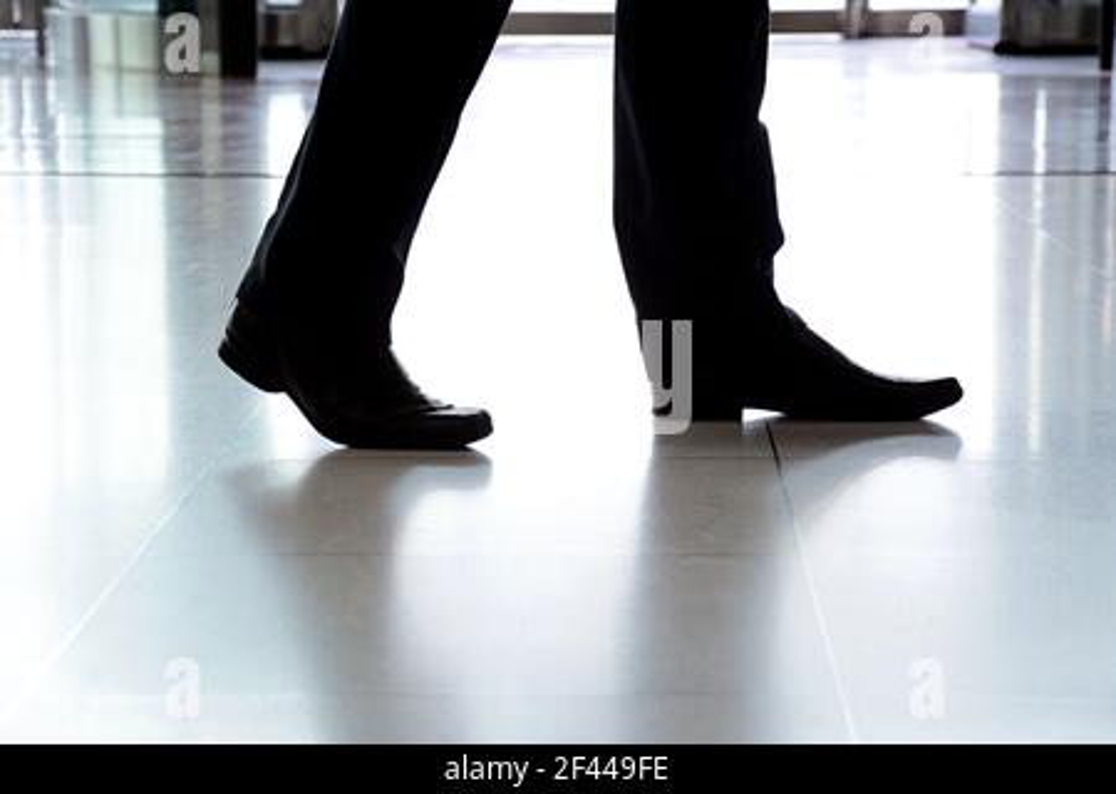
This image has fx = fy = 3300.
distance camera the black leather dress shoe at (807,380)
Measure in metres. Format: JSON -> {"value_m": 3.24}
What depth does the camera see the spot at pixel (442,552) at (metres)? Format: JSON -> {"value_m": 2.77}
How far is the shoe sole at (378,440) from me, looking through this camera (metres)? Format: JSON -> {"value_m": 3.12}
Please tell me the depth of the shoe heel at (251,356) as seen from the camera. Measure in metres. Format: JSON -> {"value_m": 3.14}
